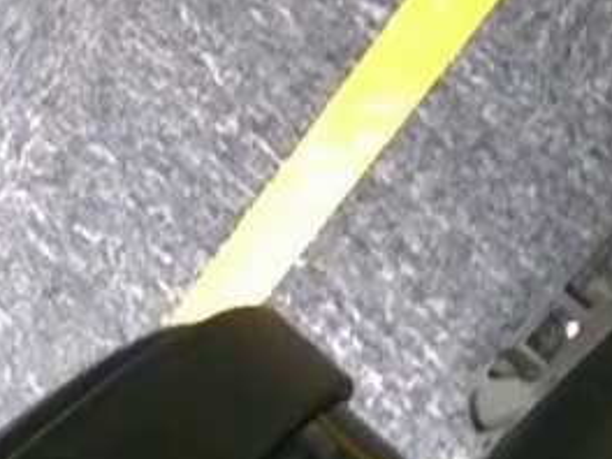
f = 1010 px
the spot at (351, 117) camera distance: 61.4 cm.
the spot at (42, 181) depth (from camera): 68.2 cm.
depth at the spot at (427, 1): 59.0 cm.
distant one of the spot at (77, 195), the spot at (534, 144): The spot at (77, 195).
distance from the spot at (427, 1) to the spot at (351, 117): 8.0 cm.
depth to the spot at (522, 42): 58.1 cm.
